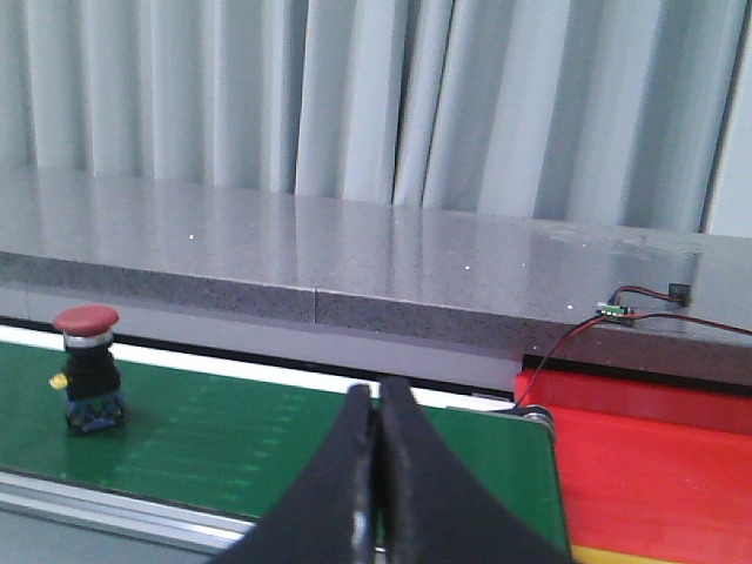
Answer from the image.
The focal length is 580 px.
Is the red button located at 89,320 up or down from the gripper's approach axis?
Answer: down
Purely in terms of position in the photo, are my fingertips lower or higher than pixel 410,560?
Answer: higher
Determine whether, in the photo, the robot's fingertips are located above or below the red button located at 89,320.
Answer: below
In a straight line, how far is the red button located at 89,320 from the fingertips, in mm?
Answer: around 308 mm
